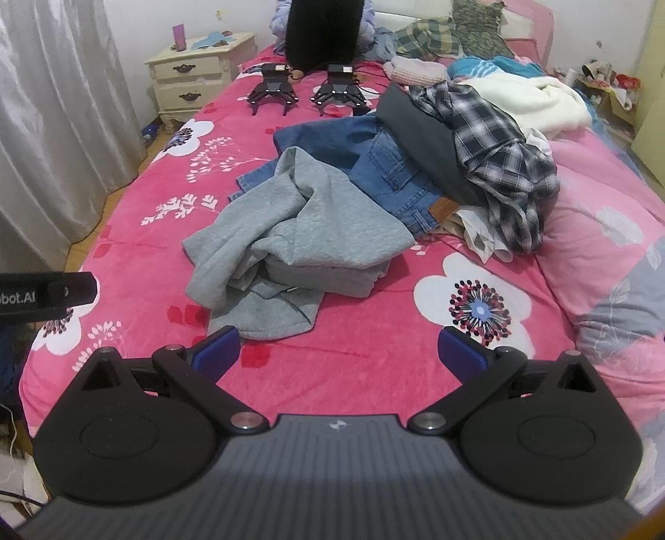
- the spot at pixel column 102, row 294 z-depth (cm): 48.1
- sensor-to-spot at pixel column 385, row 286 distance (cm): 52.2
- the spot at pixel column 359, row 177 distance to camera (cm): 55.5
